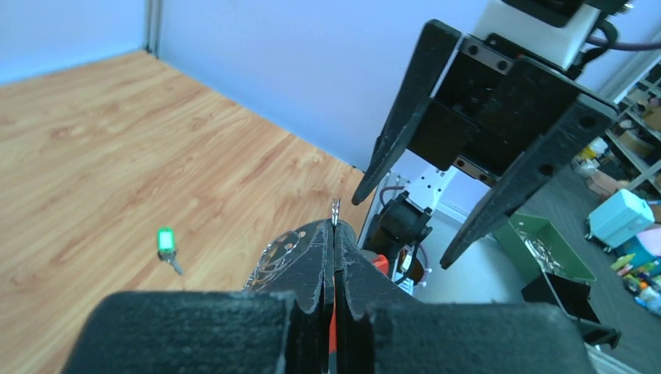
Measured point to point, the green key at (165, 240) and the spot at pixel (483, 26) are 19.4 inches apart.
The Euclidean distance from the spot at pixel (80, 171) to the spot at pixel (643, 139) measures 234.1 inches.
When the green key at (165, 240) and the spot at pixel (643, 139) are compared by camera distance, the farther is the spot at pixel (643, 139).
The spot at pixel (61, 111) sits 24.0 inches from the camera.
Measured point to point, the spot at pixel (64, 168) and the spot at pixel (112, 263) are 7.9 inches apart.
